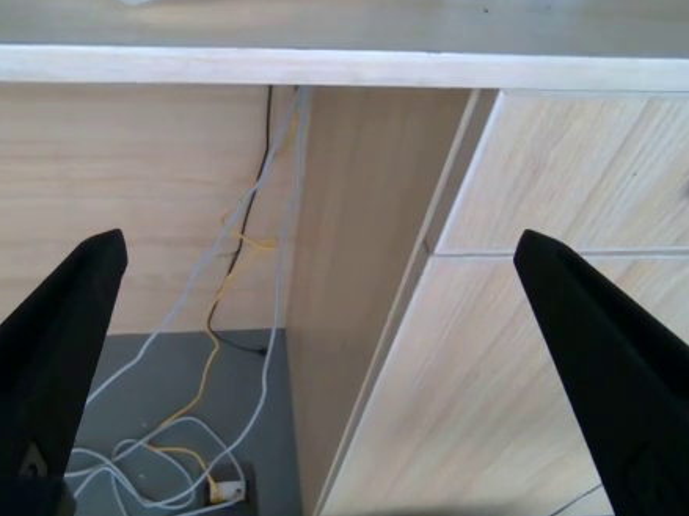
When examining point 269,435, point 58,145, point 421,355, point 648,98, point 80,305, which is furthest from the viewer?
point 269,435

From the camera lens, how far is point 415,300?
1.385 ft

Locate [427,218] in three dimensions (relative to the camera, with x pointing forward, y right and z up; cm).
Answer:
(38.3, 5.9, 2.8)

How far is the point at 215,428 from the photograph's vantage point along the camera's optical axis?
3.484ft

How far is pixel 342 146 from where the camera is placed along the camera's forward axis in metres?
0.608

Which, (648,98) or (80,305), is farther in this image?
(648,98)

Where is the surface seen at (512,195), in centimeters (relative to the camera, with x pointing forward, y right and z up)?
(36.6, 11.3, 4.2)

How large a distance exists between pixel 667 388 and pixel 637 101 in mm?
281

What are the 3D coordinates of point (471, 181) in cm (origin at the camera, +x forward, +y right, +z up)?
(34.5, 8.1, 4.9)

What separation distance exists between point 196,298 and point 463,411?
27.81 inches

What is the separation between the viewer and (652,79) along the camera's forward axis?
309 millimetres

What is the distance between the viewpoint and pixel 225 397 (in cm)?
110.5

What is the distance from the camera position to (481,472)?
739 mm

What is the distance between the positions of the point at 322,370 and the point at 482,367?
0.997 ft

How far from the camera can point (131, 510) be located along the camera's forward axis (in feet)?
3.121

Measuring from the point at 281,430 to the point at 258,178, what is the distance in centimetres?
54.7

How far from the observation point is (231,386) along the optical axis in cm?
112.0

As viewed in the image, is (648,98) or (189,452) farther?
(189,452)

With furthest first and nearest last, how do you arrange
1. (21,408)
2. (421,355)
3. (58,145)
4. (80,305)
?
(58,145)
(421,355)
(80,305)
(21,408)

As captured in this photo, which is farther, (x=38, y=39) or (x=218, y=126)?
(x=218, y=126)

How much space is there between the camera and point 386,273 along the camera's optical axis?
1.537 ft

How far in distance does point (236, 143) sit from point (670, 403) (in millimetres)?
816

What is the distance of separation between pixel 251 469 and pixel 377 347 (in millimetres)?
675
